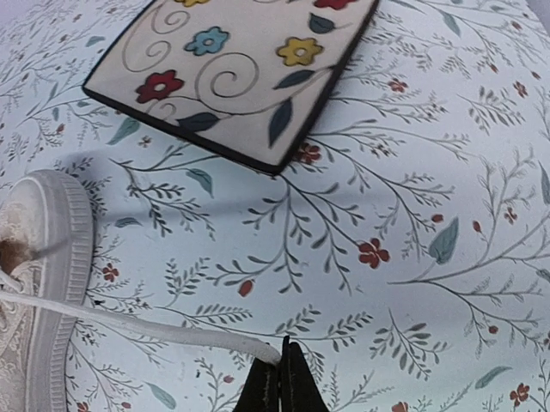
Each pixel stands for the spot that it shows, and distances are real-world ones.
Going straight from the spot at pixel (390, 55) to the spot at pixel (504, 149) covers 117 mm.
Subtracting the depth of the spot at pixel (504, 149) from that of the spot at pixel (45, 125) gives 60 mm.
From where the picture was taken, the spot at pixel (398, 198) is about 175 mm away.
